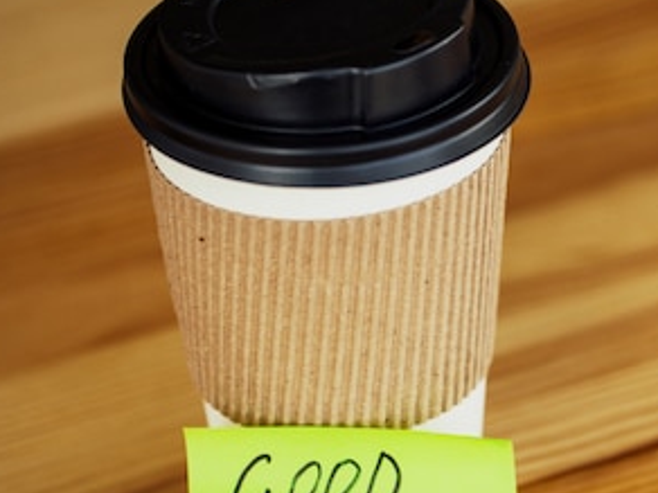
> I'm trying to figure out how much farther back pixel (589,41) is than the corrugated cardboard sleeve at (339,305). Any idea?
30.6 cm
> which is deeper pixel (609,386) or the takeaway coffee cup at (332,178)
Pixel (609,386)
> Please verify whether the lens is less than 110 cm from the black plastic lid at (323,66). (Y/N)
Y
